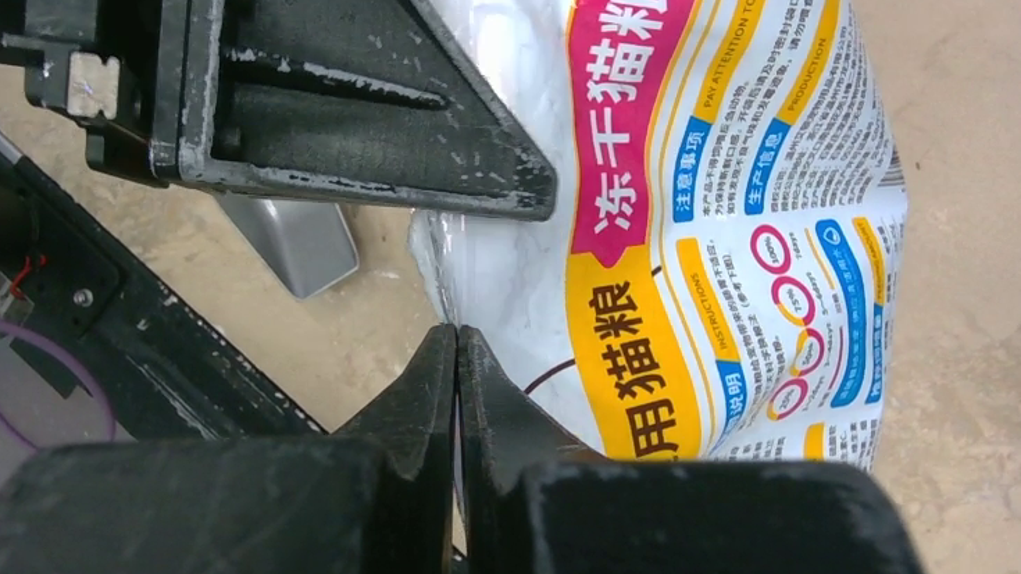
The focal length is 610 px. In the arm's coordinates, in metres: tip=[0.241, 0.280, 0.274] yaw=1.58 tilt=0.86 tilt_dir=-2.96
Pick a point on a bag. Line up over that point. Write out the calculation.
Bag: at (682, 310)
Spot straight below the gripper: (535, 316)
Gap right in the picture ≈ 0.059 m
Gap up in the picture ≈ 0.014 m
Picture right, in the arm's axes = (cos(yaw), sin(yaw)) = (cos(1.58), sin(1.58)) = (-0.009, 1.000)
Picture up, in the arm's axes = (-sin(yaw), cos(yaw)) = (-1.000, -0.009)
Move = gap right × picture right + gap up × picture up = 0.059 × (-0.009, 1.000) + 0.014 × (-1.000, -0.009) = (-0.015, 0.059) m
Target = tip + move = (0.241, 0.280) + (-0.015, 0.059) = (0.226, 0.339) m
Length of the move = √((-0.015)² + 0.059²) = 0.061 m
Lined up before the move (within 0.02 m)? 0.061 ≥ 0.02, so no
